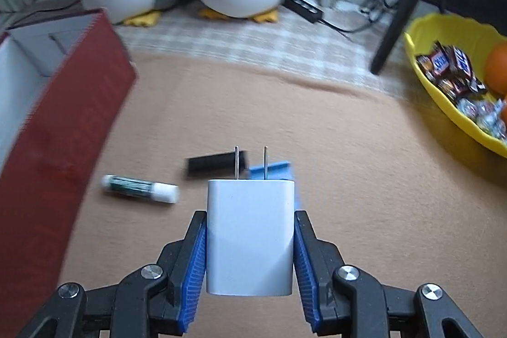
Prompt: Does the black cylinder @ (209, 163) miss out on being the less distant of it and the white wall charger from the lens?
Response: Yes.

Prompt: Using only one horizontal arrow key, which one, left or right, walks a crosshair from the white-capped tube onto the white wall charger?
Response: Right.

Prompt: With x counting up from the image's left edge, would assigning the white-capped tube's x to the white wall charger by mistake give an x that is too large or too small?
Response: Too small.

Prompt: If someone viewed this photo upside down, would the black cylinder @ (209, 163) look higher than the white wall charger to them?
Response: No.

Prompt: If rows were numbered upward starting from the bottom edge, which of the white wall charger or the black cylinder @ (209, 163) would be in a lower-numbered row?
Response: The white wall charger.

